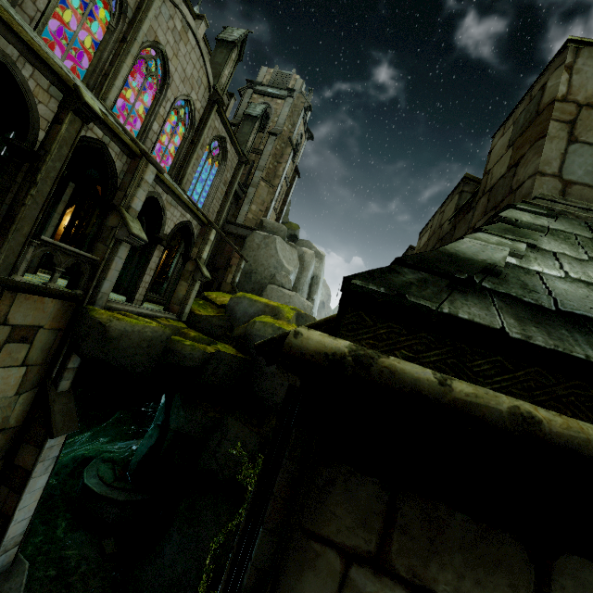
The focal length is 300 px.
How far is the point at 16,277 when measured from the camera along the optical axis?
25.5ft

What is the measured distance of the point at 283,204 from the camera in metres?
31.8

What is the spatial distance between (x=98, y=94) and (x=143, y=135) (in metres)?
2.86

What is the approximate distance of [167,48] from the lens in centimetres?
1409

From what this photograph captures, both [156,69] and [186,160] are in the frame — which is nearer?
[156,69]

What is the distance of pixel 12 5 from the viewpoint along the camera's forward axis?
8.52 meters

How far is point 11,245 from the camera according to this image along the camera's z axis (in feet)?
24.8

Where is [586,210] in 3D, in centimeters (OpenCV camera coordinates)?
(242, -72, 247)

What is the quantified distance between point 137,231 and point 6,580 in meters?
11.5

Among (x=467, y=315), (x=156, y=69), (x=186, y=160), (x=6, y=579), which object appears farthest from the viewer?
(x=186, y=160)

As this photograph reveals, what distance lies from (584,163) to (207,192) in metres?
22.5

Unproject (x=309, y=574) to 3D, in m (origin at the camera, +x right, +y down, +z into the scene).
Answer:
(0.05, 1.06, 1.14)

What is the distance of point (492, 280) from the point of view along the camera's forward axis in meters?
1.53

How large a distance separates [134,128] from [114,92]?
15.2m

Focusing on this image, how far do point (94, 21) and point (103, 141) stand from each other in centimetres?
1968

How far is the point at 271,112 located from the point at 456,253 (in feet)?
105

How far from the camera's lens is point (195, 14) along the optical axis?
19.0 metres

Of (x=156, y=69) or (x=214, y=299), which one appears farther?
(x=214, y=299)

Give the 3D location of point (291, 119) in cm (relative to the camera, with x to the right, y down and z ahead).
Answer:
(-49, -1710, 2858)

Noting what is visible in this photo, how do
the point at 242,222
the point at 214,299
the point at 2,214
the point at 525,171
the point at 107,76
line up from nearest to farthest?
1. the point at 525,171
2. the point at 2,214
3. the point at 107,76
4. the point at 214,299
5. the point at 242,222

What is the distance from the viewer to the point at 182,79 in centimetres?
1555

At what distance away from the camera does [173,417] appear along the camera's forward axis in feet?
47.8

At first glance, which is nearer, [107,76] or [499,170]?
[499,170]
